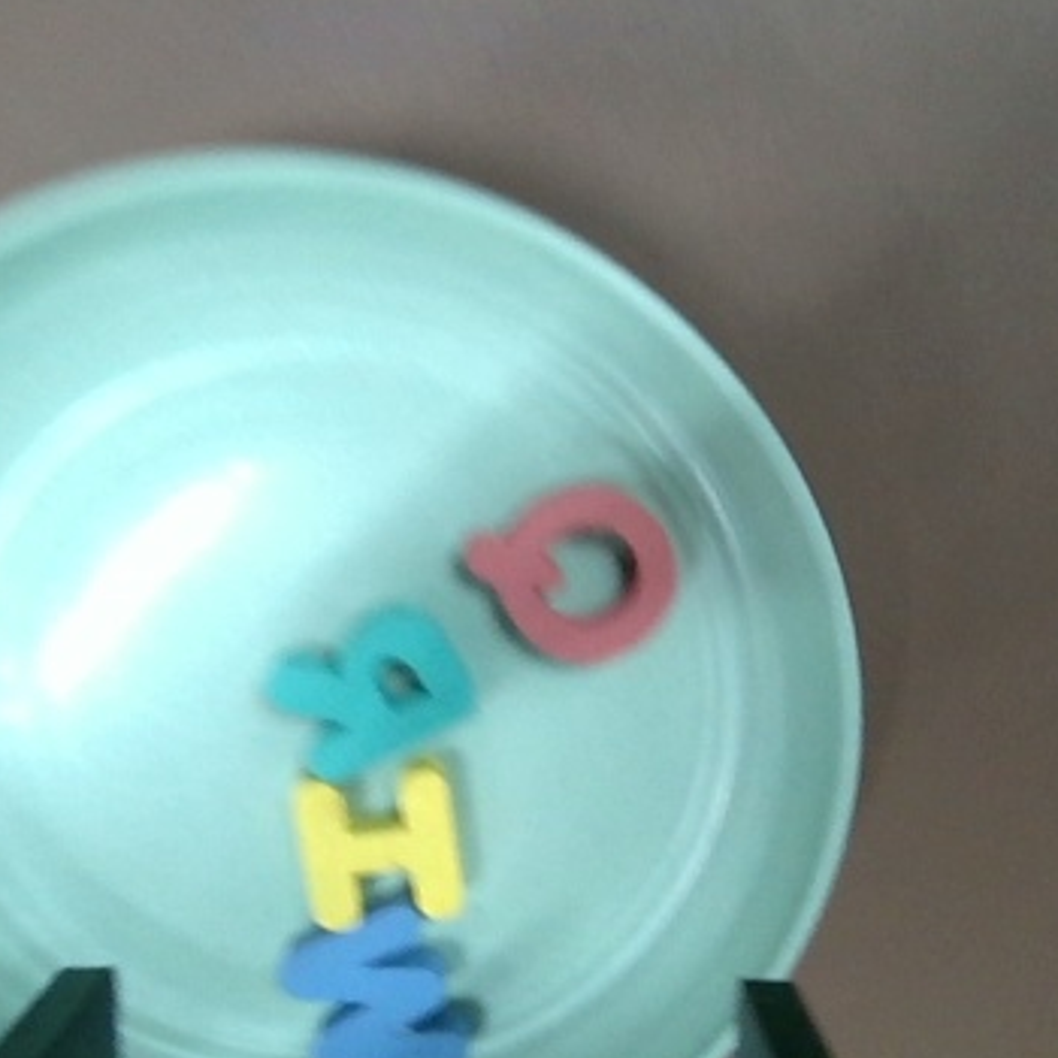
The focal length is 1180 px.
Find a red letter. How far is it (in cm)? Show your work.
Position in the image: (515, 563)
Endpoints: (509, 617), (664, 528)
Span in the image = √((664 - 509)² + (617 - 528)²) = 179 px
Physical span ≈ 3.2 cm
Depth = focal length × physical span / span in the image = 1180 × 3.2 / 179 = 21.1 cm
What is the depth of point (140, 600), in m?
0.222
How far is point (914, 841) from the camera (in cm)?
24.0
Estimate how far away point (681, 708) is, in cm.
22.6
